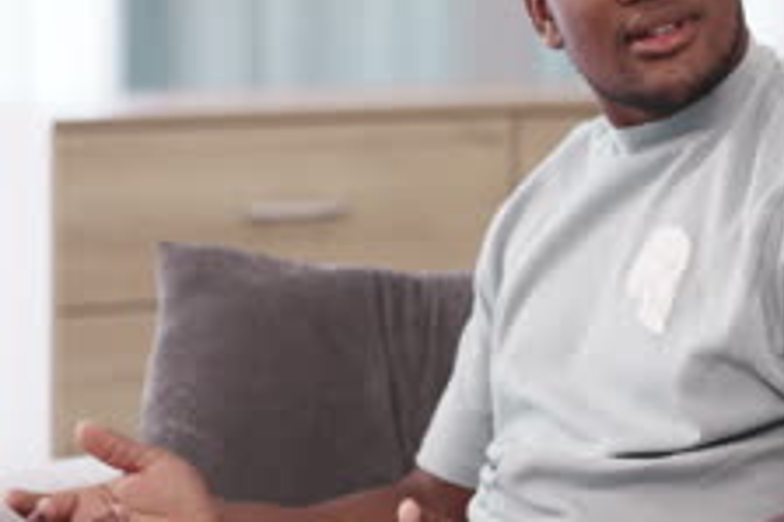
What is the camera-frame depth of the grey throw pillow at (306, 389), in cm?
262.7
